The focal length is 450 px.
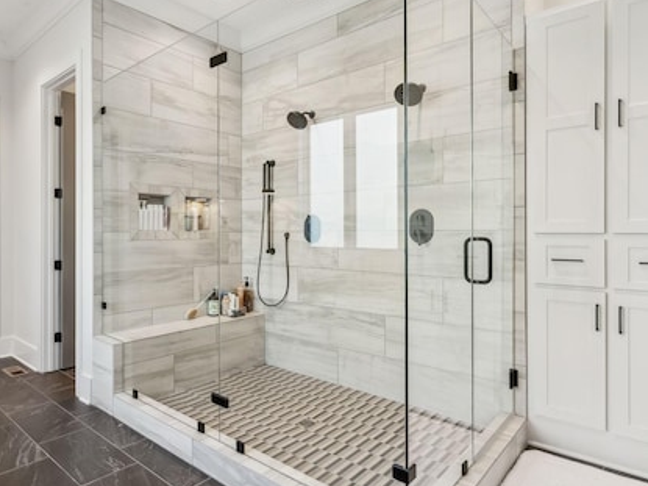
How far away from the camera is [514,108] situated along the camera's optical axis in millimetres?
2641

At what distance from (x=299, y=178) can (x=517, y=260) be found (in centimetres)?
130

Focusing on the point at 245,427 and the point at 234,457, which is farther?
the point at 245,427

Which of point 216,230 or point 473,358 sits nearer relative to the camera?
point 473,358

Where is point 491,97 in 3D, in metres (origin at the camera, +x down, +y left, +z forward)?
(-0.77, -0.86, 2.50)

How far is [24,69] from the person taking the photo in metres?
3.62

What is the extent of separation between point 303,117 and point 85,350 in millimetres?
2156

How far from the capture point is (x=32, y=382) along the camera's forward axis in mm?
3216

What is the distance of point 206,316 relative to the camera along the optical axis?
3.19 metres

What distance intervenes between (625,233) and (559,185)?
368 millimetres

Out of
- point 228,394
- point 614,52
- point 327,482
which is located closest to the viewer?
point 327,482

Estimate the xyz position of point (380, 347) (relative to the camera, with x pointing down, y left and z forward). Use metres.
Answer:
(0.58, -0.30, 2.57)

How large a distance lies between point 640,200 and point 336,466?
1.90 m

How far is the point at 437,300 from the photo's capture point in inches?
81.8

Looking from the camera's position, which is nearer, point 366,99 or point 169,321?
point 366,99

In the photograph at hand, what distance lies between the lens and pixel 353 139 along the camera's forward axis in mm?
2453

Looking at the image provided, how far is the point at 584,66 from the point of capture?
2.44m

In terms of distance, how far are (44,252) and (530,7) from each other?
372cm

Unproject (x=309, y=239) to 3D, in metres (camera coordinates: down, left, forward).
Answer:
(-0.02, 0.10, 2.68)

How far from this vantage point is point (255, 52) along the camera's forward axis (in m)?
2.93

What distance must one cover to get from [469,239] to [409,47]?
0.95 metres

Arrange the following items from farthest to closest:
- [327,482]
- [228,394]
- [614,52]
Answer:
1. [228,394]
2. [614,52]
3. [327,482]

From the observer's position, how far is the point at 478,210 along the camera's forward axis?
2.36m
